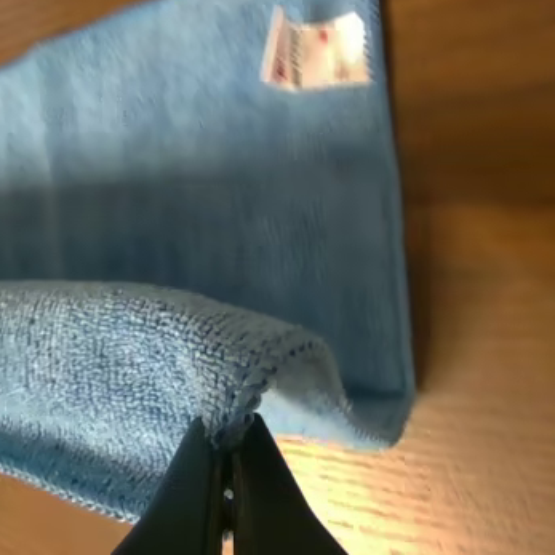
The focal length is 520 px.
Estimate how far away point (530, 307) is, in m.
0.140
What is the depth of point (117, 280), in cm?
21.2
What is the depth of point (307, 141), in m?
0.168
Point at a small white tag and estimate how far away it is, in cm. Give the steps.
Location: (314, 48)
Endpoints: (266, 48), (367, 48)
Apparent size = 367 − 266 = 101 px
Physical size ≈ 3.3 cm
Depth = focal length × physical size ÷ apparent size = 520 × 3.3 ÷ 101 = 17.0 cm
